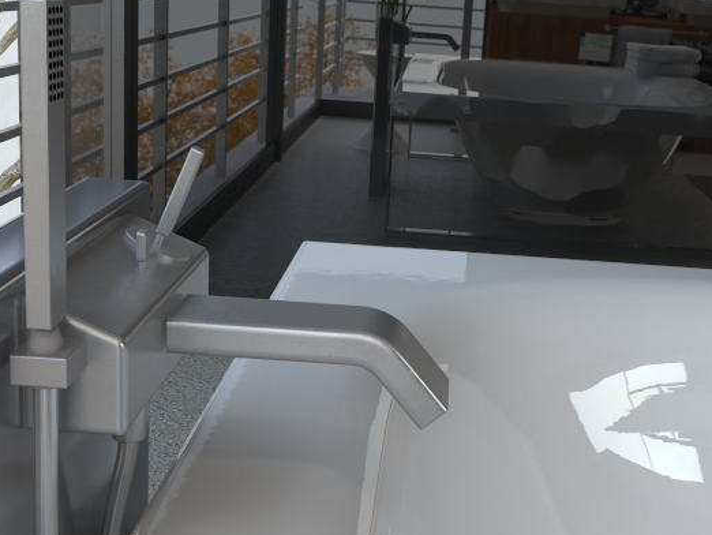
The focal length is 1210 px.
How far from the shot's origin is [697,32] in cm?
283

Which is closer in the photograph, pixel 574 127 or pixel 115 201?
pixel 115 201

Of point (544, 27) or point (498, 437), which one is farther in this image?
point (544, 27)

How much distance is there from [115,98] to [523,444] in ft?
5.65

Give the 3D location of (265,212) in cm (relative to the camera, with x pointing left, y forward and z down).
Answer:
(22, 303, -14)

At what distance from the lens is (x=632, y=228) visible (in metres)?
2.96

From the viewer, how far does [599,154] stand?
9.59ft

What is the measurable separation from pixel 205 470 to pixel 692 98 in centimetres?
217

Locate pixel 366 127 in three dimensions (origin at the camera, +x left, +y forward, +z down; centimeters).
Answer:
(-3, 296, -34)

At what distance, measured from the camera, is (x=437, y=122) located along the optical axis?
9.65 ft

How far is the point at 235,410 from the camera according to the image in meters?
1.13

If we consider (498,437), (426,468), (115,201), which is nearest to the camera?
(115,201)

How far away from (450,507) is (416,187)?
1707 millimetres

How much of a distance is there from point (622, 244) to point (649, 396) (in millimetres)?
1403

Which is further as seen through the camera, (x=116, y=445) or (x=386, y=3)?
(x=386, y=3)

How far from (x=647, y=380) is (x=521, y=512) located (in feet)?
0.89

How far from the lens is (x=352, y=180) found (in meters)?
2.99

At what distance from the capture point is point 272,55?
2.94 metres

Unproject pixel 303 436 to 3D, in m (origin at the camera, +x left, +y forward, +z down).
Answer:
(0.05, 1.08, 0.15)

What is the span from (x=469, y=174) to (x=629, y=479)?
1.46 m

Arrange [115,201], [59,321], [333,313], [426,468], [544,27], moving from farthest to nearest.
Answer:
1. [544,27]
2. [426,468]
3. [115,201]
4. [333,313]
5. [59,321]

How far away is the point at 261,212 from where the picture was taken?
9.94 ft

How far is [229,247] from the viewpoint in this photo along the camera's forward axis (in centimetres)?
306
